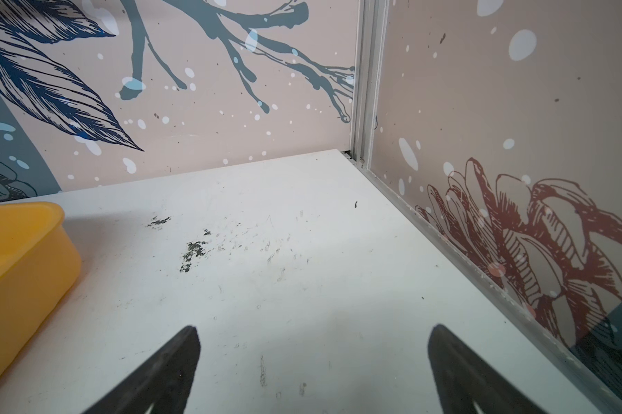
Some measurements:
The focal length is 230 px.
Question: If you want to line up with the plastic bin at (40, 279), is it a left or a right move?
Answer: left

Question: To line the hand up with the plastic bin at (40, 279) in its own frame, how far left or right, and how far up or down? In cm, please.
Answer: 23.5 to the left / 5.4 down

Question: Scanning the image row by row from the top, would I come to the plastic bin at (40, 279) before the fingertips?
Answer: yes

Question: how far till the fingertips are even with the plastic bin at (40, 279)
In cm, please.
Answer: 8.6

